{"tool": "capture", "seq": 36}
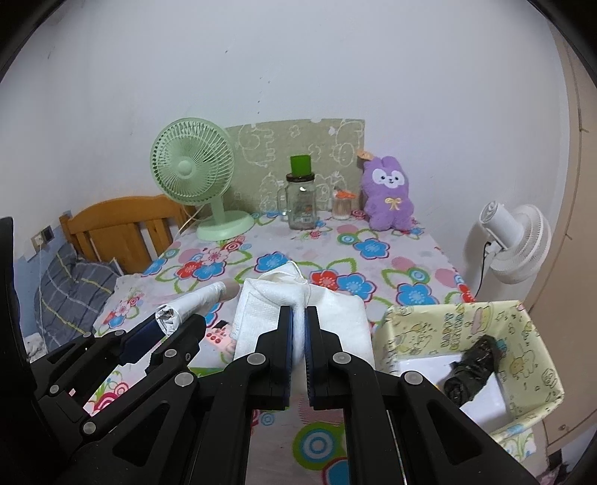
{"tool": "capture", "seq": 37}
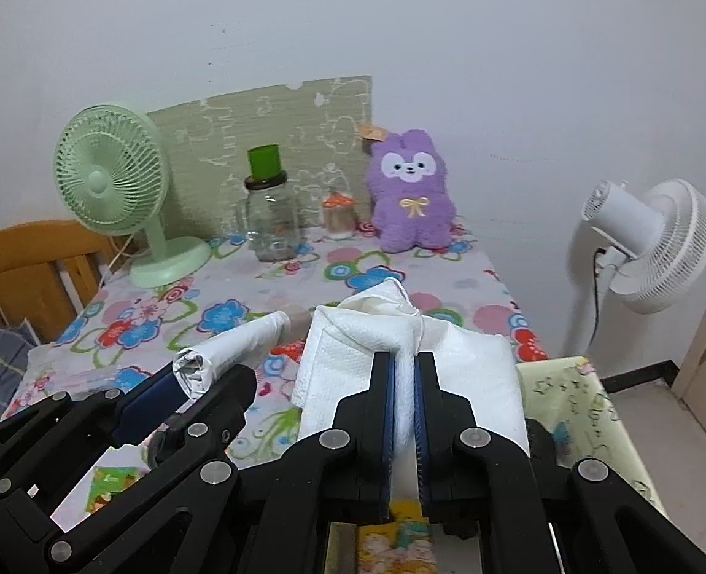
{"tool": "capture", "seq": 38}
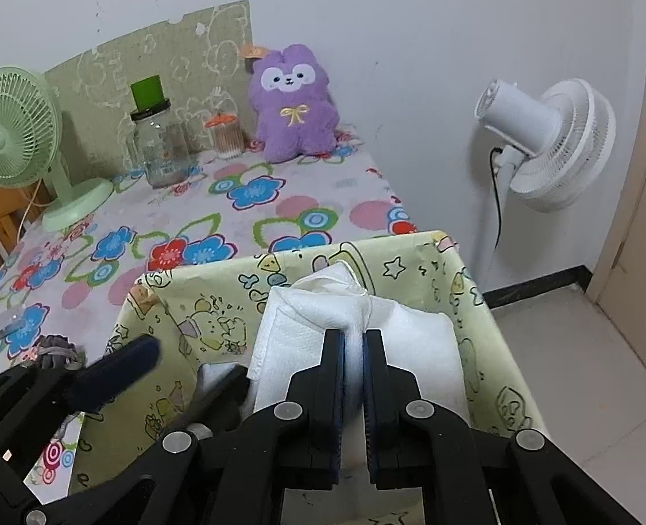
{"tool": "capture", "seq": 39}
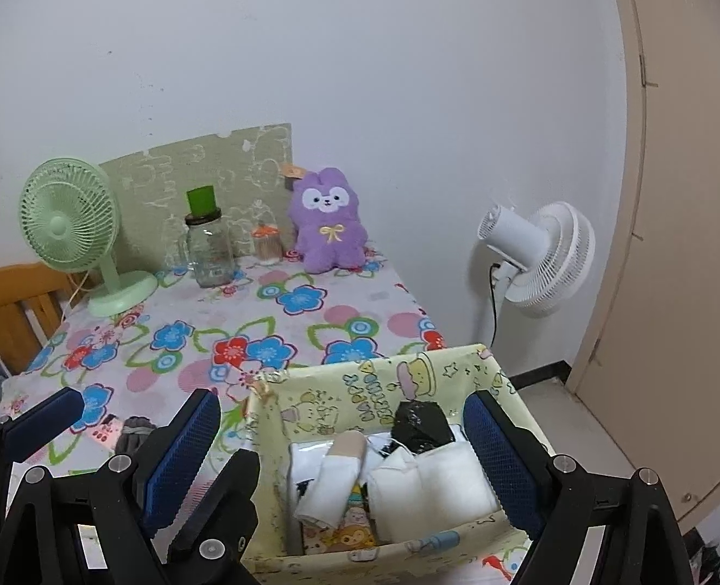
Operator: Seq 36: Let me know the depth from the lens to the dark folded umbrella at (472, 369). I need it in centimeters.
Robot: 18.2cm
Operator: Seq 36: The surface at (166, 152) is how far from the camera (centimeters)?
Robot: 42.1cm
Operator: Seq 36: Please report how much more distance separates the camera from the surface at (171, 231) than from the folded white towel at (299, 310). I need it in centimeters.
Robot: 66.8cm
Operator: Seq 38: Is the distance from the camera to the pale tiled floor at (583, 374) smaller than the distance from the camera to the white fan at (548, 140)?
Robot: nope
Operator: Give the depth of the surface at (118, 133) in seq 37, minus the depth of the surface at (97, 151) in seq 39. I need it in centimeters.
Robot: -8.4cm
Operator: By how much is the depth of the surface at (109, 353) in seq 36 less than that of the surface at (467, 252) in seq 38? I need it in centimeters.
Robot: 85.2cm
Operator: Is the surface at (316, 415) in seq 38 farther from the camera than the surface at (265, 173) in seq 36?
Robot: nope
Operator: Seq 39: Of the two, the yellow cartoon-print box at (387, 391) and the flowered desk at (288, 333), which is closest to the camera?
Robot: the yellow cartoon-print box
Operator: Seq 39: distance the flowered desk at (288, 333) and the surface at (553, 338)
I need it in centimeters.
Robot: 109.2cm
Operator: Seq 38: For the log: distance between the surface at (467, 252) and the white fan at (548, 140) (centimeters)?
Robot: 46.0cm
